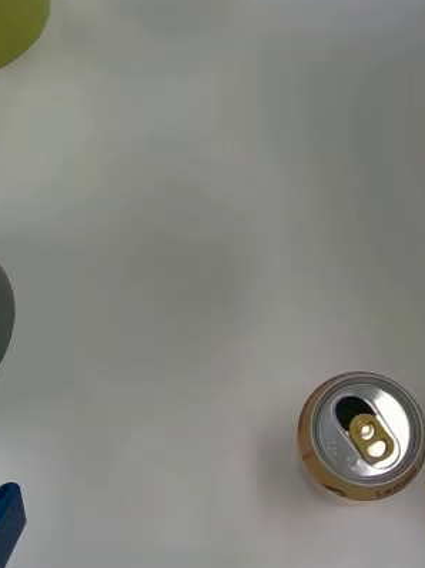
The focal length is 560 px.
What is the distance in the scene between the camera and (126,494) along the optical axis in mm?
388

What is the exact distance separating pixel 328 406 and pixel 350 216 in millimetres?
220

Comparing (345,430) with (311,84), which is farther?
(311,84)

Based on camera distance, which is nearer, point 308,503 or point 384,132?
point 308,503

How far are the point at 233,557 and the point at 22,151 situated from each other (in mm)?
391

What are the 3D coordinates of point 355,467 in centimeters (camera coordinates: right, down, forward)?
(6.9, 8.9, 26.2)

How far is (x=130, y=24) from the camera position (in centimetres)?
57.2

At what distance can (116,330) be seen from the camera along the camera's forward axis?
1.446ft

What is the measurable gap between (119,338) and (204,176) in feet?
0.519

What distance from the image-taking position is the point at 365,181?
1.530 feet

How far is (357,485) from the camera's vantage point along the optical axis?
0.853ft

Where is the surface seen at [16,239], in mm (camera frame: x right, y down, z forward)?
(-167, -37, 488)

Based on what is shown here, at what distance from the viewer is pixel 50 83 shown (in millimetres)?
555

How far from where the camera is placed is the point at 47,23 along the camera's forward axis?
0.588 m

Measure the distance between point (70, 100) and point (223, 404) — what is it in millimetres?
324

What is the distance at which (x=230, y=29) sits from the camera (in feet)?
1.813

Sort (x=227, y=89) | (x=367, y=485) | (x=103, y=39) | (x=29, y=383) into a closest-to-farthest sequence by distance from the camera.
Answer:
(x=367, y=485)
(x=29, y=383)
(x=227, y=89)
(x=103, y=39)

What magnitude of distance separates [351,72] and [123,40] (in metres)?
0.220

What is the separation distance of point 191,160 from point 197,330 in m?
0.156

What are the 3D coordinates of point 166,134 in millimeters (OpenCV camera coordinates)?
(-41, -131, 512)

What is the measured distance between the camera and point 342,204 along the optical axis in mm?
461

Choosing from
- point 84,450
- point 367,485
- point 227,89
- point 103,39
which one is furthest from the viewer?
point 103,39

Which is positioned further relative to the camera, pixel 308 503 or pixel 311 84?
pixel 311 84
